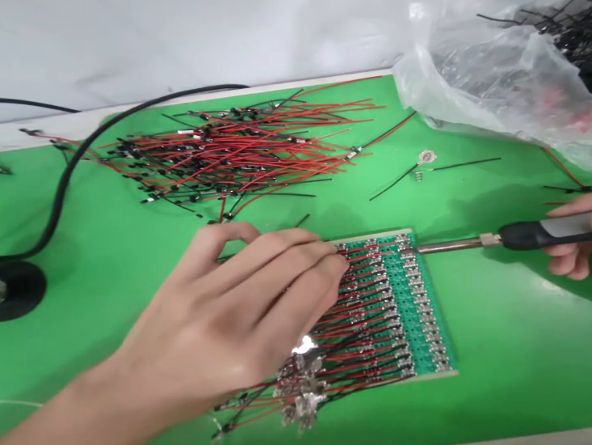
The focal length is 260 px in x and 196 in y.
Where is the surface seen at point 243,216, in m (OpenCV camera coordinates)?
(-0.039, -0.007, 0.222)

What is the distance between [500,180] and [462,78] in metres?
0.10

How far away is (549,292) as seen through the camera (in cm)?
15.5

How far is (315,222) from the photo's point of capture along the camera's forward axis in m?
0.20

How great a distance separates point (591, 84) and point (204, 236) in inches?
11.90

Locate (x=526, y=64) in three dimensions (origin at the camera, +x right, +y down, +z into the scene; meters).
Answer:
(0.137, -0.126, 0.118)

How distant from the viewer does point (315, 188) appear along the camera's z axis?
0.21 meters

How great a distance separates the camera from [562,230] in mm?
114

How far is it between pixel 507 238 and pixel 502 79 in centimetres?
13.2

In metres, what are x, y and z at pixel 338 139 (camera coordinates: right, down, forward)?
(0.035, -0.092, 0.206)

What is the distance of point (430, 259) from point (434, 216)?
0.04 meters

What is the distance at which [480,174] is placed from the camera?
17.5 centimetres

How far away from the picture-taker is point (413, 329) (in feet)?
0.56

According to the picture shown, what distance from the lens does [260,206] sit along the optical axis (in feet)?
0.72

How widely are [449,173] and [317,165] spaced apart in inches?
4.20

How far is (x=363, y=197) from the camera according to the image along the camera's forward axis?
0.20 metres

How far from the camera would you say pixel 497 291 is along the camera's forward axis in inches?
6.50

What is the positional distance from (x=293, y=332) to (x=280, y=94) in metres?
0.23
